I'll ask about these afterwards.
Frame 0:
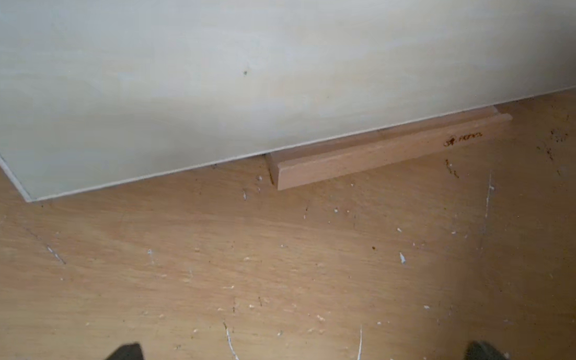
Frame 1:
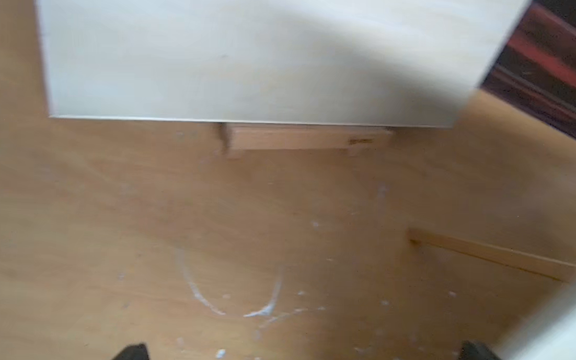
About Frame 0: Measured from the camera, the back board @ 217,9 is 15.1cm away.
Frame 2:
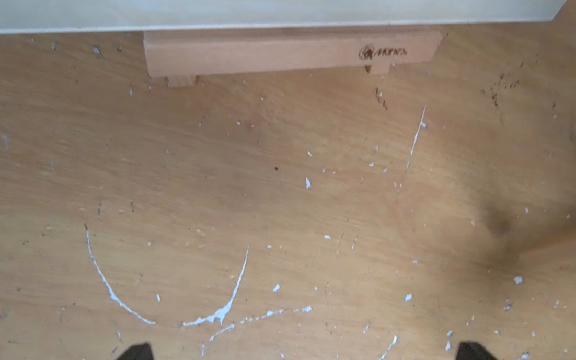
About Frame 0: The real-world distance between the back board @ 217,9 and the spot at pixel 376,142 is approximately 13.7cm.
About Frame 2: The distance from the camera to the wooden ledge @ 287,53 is 21.1cm.
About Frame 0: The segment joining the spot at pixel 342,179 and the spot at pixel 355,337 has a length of 11.2cm.
